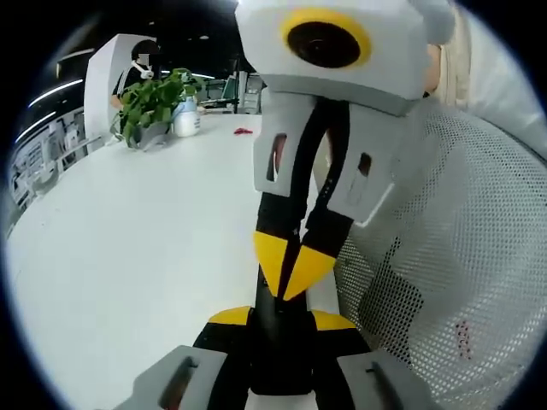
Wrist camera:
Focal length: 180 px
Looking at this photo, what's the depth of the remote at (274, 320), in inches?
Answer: 4.0 inches
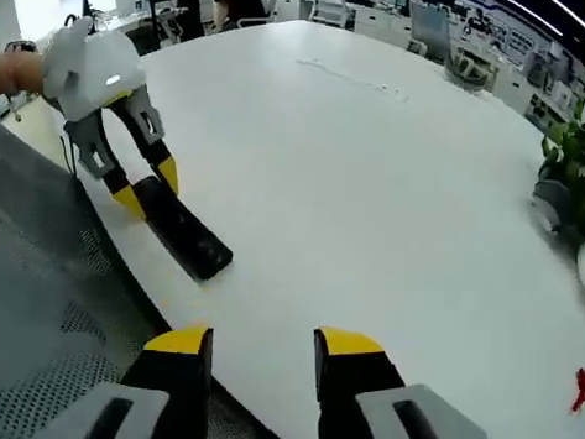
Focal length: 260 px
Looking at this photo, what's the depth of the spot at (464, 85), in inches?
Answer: 25.4 inches
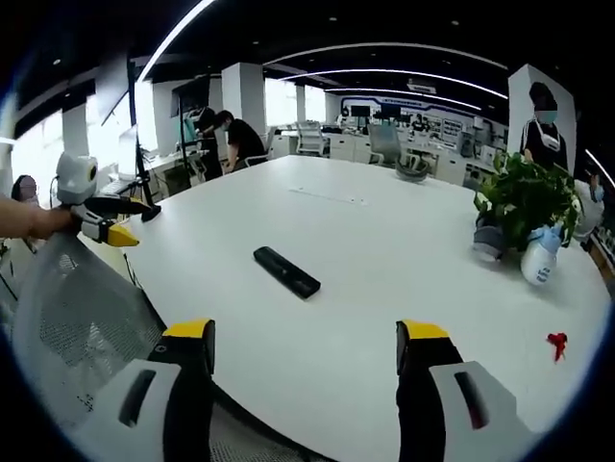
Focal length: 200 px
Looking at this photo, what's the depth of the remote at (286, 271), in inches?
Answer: 13.4 inches
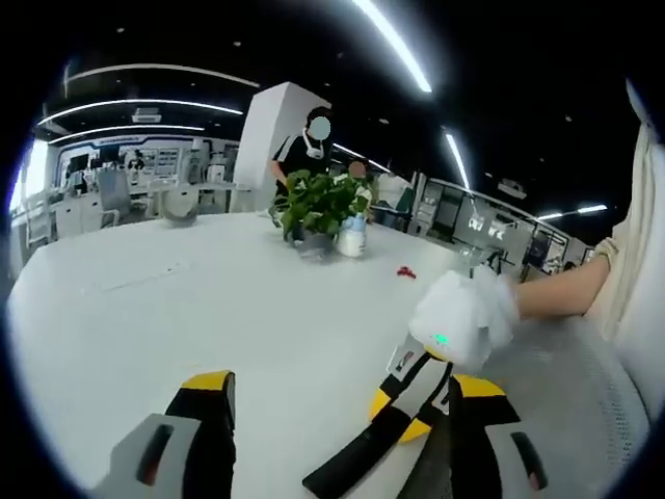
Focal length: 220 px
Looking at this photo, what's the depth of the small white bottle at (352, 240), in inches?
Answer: 29.7 inches
